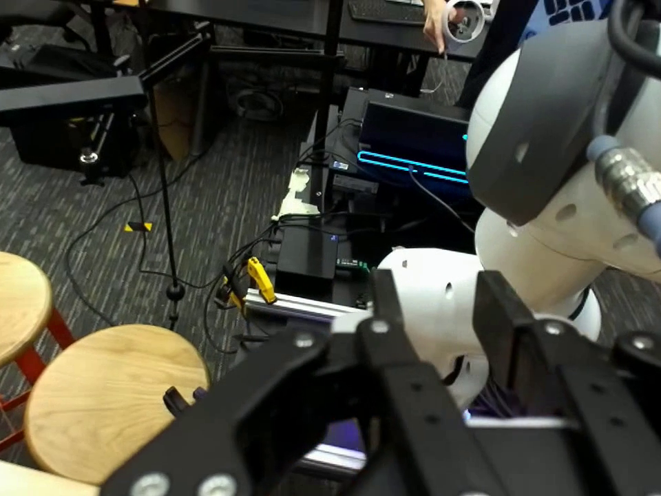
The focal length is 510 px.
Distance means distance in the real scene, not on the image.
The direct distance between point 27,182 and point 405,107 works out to 212.5 cm.
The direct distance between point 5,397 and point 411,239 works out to 149.5 cm.
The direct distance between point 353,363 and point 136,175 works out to 269.7 cm.
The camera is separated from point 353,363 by 11.0 cm.
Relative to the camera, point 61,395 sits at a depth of 101.6 cm.
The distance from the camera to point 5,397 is 173.6 cm.
